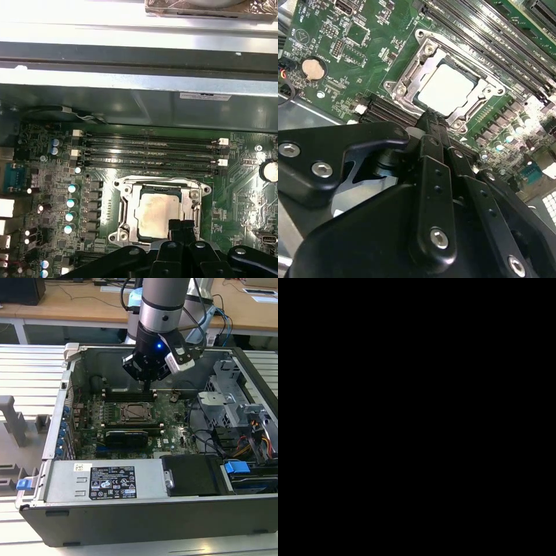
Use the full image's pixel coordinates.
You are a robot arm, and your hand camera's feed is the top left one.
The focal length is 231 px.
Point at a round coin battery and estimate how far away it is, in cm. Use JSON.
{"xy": [270, 170], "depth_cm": 23.3}
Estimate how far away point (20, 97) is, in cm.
16.9
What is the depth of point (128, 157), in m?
0.243
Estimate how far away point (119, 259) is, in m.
0.102
